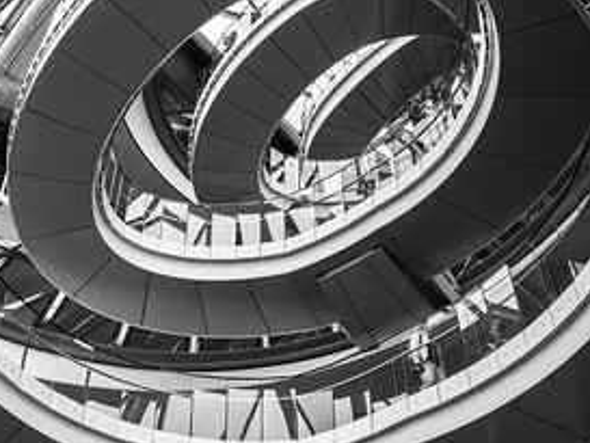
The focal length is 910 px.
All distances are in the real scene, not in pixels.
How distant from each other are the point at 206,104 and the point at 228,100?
39 cm

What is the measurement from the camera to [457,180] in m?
11.7

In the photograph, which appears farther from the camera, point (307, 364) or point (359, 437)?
point (307, 364)

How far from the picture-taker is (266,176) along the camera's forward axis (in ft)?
58.7

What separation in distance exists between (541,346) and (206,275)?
4.86m

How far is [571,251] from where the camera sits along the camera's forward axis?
934 centimetres

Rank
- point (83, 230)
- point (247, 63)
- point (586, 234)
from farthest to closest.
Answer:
point (247, 63)
point (83, 230)
point (586, 234)

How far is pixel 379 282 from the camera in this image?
12.4 meters

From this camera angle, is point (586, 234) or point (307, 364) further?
point (307, 364)

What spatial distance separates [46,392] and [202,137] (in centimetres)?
699

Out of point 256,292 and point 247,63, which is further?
point 247,63

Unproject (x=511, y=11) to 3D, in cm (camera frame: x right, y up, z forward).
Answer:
(229, 223, 1015)

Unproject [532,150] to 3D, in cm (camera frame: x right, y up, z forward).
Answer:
(292, 86, 1165)

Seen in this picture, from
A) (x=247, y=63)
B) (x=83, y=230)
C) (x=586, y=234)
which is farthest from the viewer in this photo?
(x=247, y=63)

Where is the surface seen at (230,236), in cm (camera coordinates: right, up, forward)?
(-93, -22, 1287)

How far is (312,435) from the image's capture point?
1091 centimetres

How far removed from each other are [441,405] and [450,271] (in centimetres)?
476

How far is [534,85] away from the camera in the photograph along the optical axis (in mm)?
10852

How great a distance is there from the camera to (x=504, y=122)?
1129 cm

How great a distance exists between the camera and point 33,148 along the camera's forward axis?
10.8 metres

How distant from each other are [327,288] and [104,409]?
3.60m

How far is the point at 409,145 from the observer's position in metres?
12.4

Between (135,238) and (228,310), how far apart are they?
1.78m
